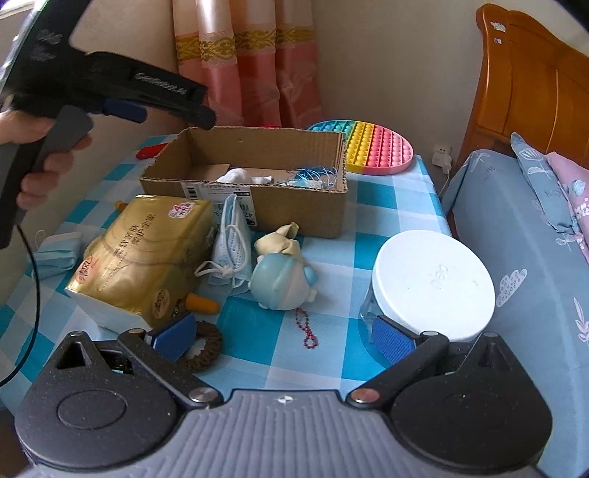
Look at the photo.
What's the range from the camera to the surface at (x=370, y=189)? around 0.355 m
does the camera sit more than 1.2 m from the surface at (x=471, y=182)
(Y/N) N
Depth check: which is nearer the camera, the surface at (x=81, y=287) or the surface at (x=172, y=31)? the surface at (x=81, y=287)
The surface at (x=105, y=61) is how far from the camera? around 0.096 m
